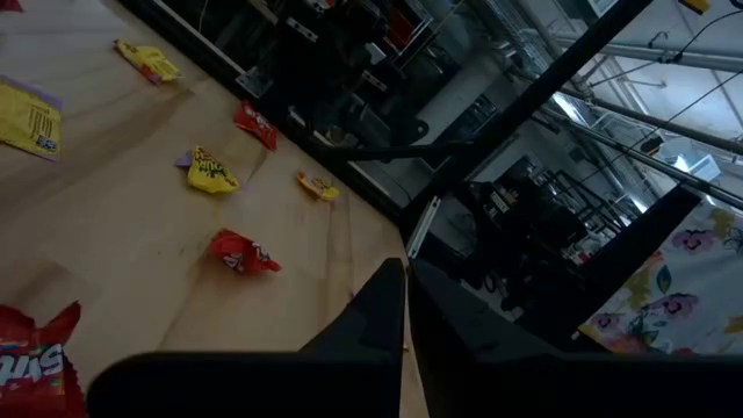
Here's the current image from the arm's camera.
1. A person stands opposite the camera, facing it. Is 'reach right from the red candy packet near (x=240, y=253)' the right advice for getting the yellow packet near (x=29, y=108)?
Yes.
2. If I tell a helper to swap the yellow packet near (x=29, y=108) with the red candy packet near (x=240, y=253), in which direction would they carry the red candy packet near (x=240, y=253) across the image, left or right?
Left.
